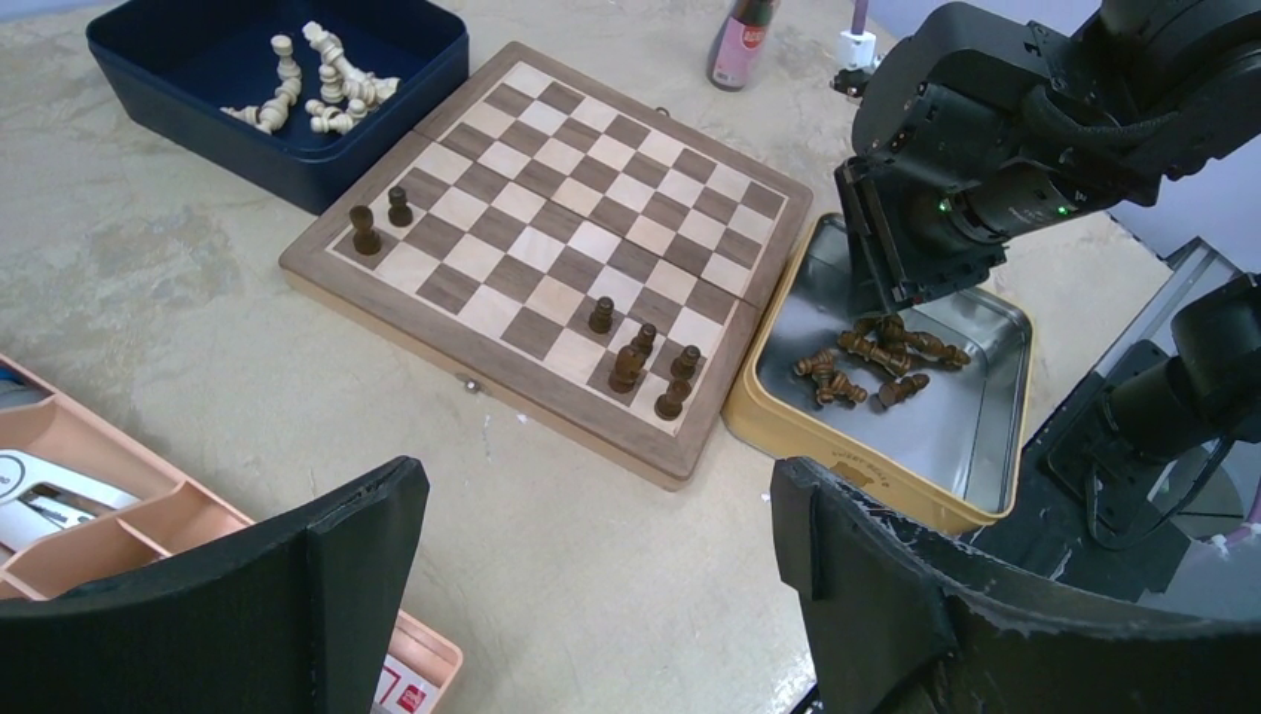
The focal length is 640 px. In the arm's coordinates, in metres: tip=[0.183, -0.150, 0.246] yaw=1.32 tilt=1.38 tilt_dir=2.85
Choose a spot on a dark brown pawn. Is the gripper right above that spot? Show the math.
Dark brown pawn: pixel (360, 214)
Spot straight below the gripper: (533, 632)
Error right in the image: about -0.128 m
Error up in the image: about 0.221 m
Image right, in the arm's axes = (cos(yaw), sin(yaw)) = (cos(1.32), sin(1.32)) = (0.248, 0.969)
Image up, in the arm's axes = (-sin(yaw), cos(yaw)) = (-0.969, 0.248)
Move = error right * image right + error up * image up = -0.128 * (0.248, 0.969) + 0.221 * (-0.969, 0.248) = (-0.246, -0.069) m
New position = tip + move = (0.183, -0.150) + (-0.246, -0.069) = (-0.063, -0.219) m
Length of the move = sqrt((-0.246)^2 + (-0.069)^2) = 0.255 m
Lined up (within 0.02 m)? 0.255 >= 0.02, so no
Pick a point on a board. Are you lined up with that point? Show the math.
Board: pixel (580, 201)
Spot straight below the gripper: (533, 632)
Error right in the image: about 0.006 m
Error up in the image: about 0.290 m
Image right, in the arm's axes = (cos(yaw), sin(yaw)) = (cos(1.32), sin(1.32)) = (0.248, 0.969)
Image up, in the arm's axes = (-sin(yaw), cos(yaw)) = (-0.969, 0.248)
Move = error right * image right + error up * image up = 0.006 * (0.248, 0.969) + 0.290 * (-0.969, 0.248) = (-0.280, 0.078) m
New position = tip + move = (0.183, -0.150) + (-0.280, 0.078) = (-0.097, -0.072) m
Length of the move = sqrt((-0.280)^2 + 0.078^2) = 0.291 m
Lined up (within 0.02 m)? 0.291 >= 0.02, so no
